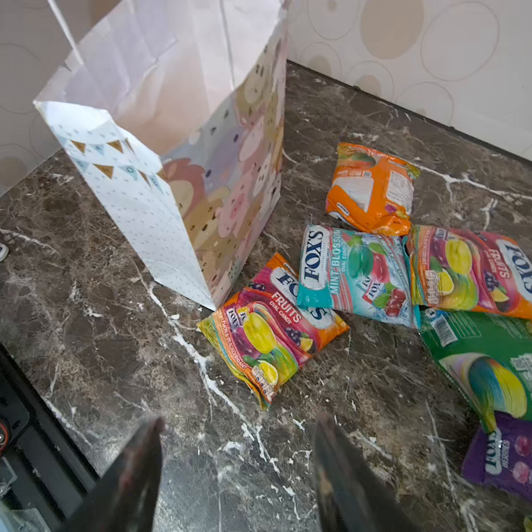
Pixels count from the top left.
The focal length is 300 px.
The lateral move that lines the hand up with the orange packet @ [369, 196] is 190 mm right.
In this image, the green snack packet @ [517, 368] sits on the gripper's right.
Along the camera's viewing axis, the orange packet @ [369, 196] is 418 mm out.
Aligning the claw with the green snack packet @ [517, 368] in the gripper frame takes 290 mm right and 140 mm down.
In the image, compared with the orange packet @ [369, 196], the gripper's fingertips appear lower.
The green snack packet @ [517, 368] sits 305 mm from the camera.
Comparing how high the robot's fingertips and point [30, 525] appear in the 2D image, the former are higher.
